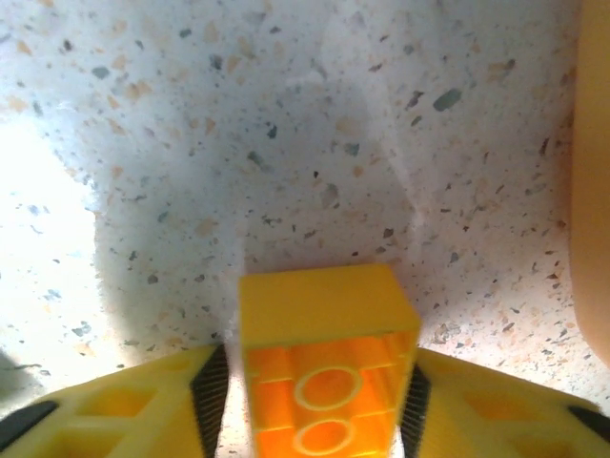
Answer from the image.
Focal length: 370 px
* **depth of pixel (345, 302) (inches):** 2.7
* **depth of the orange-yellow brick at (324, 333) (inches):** 2.4
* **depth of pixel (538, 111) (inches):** 2.9
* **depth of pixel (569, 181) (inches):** 3.3
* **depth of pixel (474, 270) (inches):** 3.6
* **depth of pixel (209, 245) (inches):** 3.0
